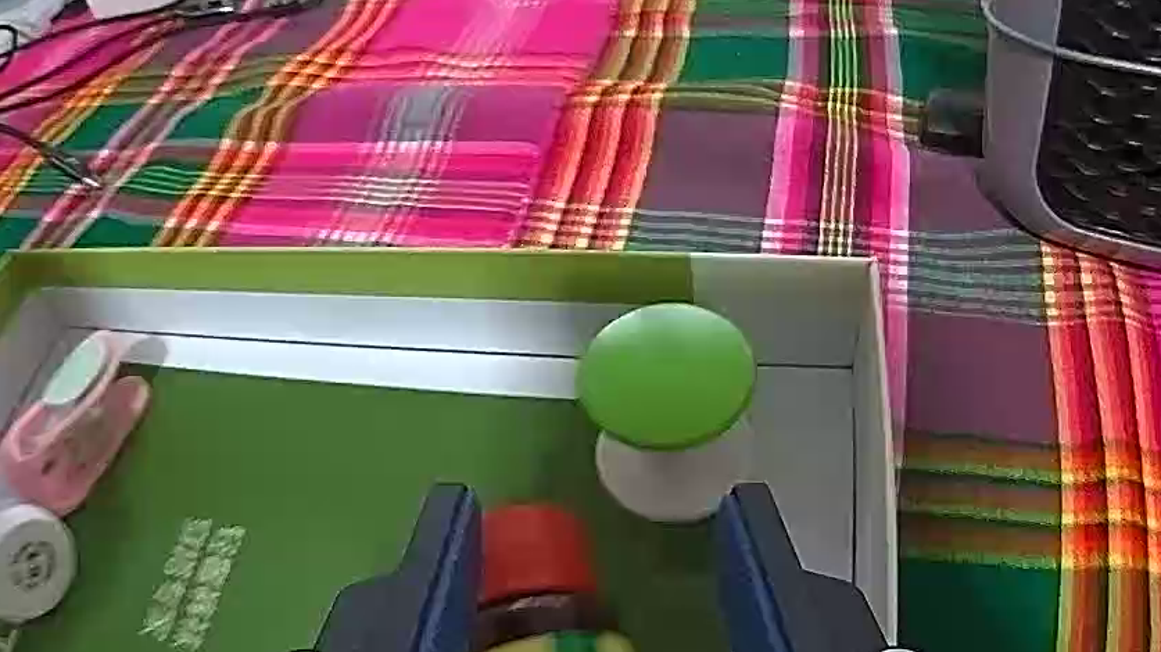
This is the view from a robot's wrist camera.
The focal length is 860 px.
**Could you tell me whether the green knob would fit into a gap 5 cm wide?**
yes

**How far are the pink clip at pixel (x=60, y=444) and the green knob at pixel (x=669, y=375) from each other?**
15.0 cm

